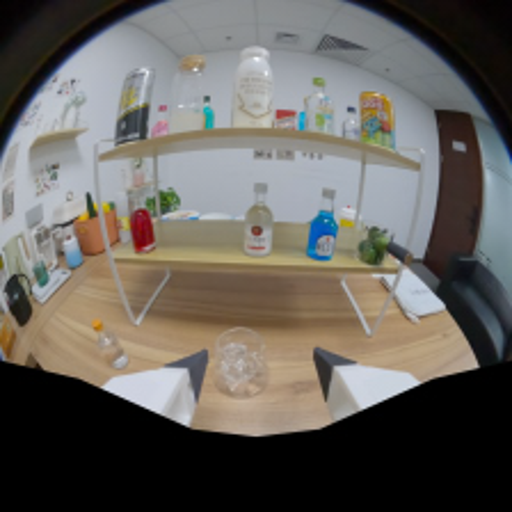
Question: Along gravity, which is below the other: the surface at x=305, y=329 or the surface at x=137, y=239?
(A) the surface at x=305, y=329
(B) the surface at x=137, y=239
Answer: A

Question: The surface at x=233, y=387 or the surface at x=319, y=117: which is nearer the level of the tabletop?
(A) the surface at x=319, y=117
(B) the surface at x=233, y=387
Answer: B

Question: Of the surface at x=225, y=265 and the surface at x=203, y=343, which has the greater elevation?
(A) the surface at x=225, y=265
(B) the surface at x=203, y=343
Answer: A

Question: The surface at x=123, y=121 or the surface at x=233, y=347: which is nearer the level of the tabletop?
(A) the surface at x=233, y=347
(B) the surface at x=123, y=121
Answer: A

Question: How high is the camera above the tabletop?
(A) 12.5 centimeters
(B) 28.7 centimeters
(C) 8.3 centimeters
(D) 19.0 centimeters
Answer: B

